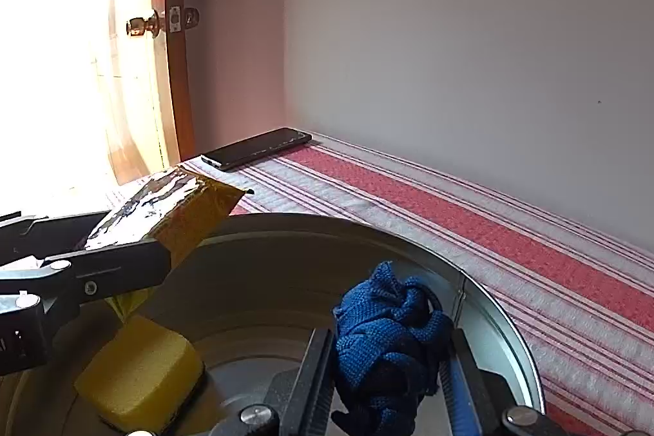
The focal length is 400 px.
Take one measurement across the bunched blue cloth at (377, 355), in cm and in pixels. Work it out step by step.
Real size ~ 3.1 cm
Edges: (335, 355), (448, 355)
Size in the image = 448 - 335 = 113 px
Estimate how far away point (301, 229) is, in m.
0.261
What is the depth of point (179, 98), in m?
0.700
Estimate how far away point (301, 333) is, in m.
0.251
